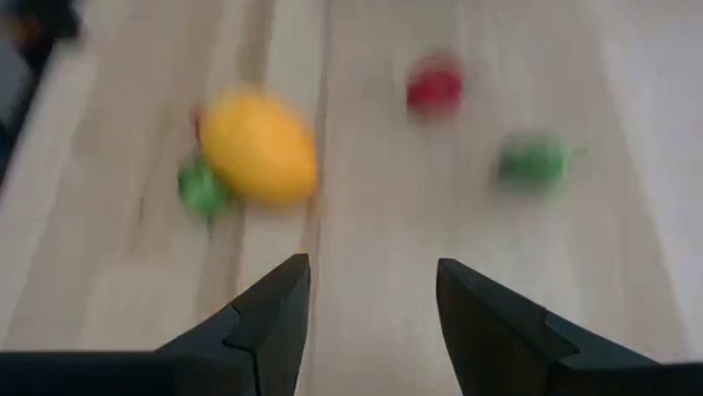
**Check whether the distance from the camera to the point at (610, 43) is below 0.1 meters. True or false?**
False.

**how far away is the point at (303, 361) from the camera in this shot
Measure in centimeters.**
20.9 centimeters.

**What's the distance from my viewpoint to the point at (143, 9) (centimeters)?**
33.3 centimeters.

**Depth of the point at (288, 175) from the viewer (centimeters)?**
21.4 centimeters.

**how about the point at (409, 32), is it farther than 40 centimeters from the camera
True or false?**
False.

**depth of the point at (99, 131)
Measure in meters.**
0.285 meters.

